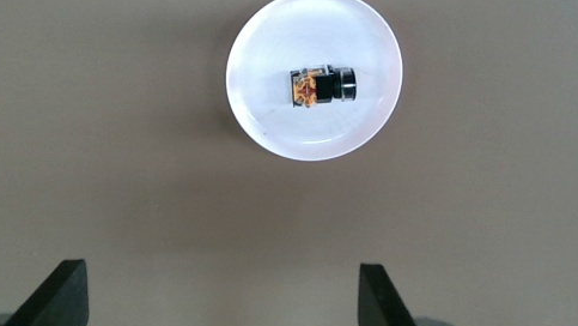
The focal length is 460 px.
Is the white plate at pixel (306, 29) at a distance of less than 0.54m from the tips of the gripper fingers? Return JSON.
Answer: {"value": true}
